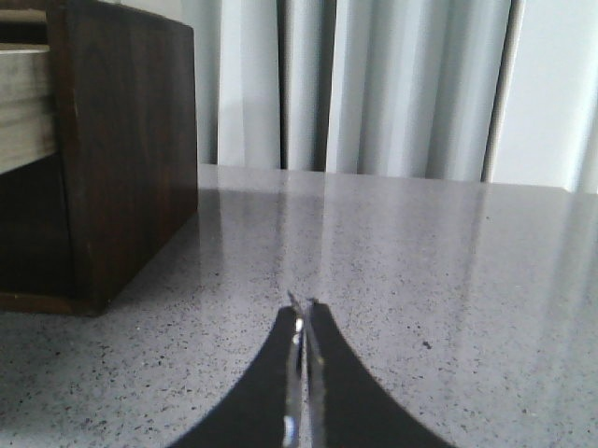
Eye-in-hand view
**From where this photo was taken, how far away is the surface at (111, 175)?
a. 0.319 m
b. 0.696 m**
a.

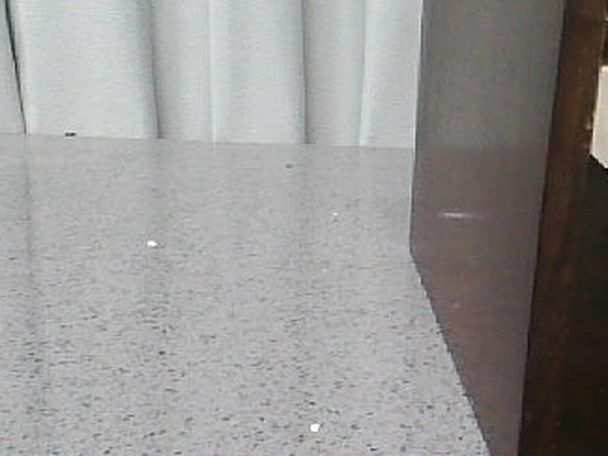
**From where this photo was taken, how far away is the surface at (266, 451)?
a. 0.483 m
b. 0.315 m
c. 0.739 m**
b.

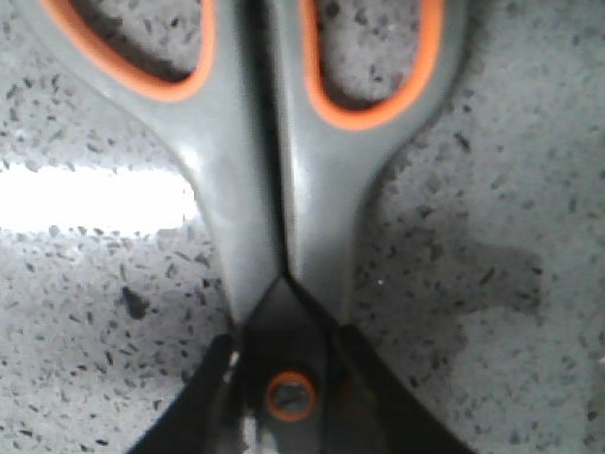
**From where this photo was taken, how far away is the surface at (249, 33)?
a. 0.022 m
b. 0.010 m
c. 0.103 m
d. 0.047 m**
c.

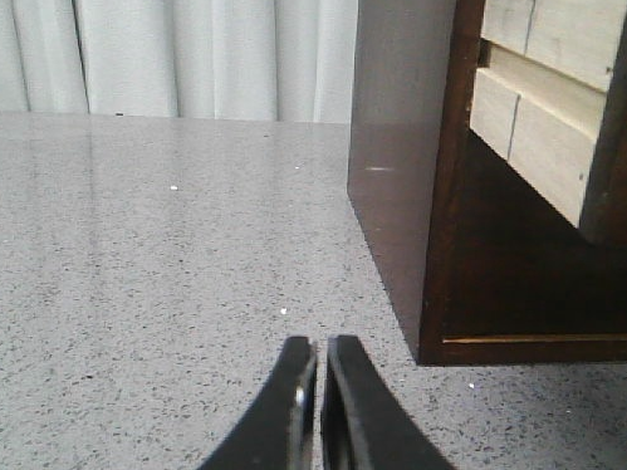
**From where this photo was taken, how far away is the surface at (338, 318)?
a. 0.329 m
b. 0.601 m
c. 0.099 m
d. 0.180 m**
a.

